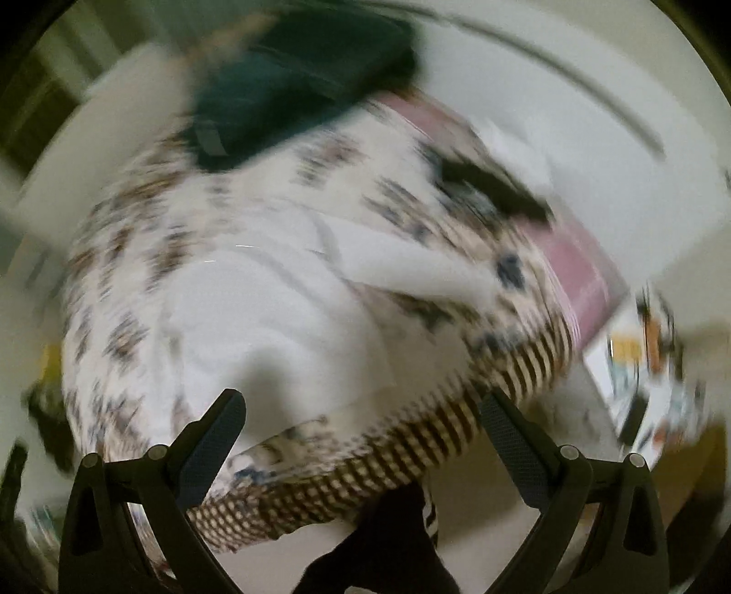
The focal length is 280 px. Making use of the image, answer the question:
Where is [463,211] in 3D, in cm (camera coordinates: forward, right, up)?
(60.9, 23.3, 22.9)

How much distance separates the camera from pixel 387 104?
2.490 feet

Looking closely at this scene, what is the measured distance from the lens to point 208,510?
456 millimetres

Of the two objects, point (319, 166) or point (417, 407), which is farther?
point (319, 166)

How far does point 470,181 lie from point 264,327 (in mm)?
555

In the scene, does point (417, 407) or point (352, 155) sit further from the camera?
point (352, 155)

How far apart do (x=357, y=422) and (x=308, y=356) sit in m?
0.163

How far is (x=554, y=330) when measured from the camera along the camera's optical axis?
504 mm

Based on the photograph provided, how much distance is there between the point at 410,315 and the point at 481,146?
0.409 m

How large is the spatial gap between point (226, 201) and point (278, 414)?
60.2 cm

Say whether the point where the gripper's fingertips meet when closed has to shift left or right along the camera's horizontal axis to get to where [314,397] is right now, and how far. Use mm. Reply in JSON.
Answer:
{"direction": "left", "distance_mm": 100}

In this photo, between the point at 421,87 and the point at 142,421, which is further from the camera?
the point at 421,87

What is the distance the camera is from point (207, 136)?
66.1 centimetres

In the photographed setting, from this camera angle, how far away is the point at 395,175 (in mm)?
661

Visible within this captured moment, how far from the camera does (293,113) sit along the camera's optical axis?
69.3 cm

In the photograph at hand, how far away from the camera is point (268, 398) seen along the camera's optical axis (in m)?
0.530

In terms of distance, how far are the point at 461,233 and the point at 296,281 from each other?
38.2 centimetres

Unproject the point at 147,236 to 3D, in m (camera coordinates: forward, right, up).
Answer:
(0.728, -0.746, 0.246)

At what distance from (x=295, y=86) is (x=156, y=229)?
648 millimetres

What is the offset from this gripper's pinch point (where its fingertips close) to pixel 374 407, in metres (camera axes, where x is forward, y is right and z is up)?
(0.378, 0.016, -0.151)

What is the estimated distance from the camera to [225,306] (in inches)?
23.66

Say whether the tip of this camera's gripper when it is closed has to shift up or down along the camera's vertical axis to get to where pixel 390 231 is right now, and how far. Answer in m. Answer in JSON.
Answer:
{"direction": "up", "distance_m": 0.209}

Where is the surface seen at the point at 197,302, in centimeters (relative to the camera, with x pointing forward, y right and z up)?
(61.5, -42.0, 1.4)

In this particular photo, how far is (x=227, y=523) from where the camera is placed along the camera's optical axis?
447mm

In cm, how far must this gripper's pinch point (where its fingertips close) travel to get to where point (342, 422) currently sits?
41.8
